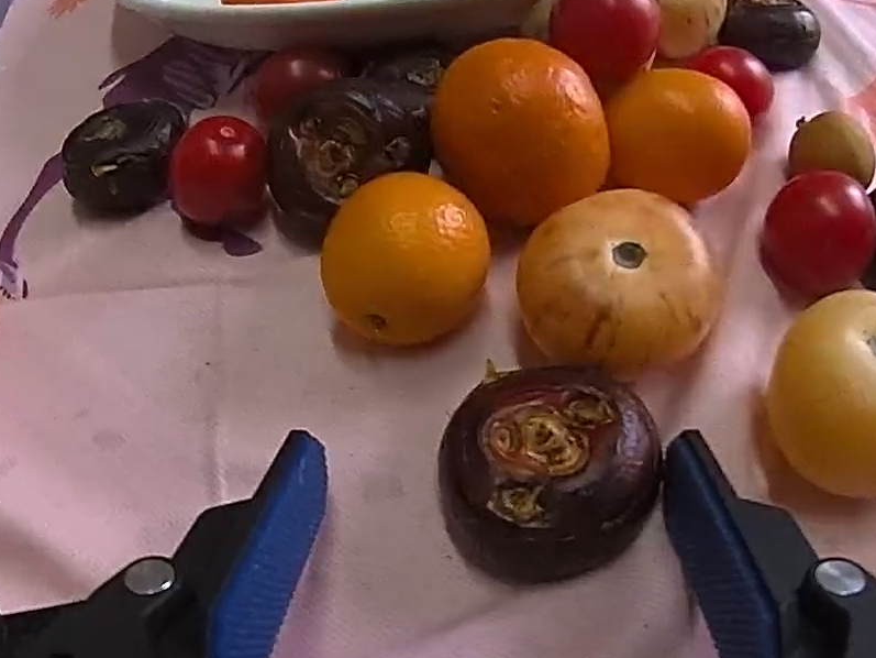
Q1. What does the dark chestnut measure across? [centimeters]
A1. roughly 4.0 centimeters

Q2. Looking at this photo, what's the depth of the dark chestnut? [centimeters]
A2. roughly 11.0 centimeters

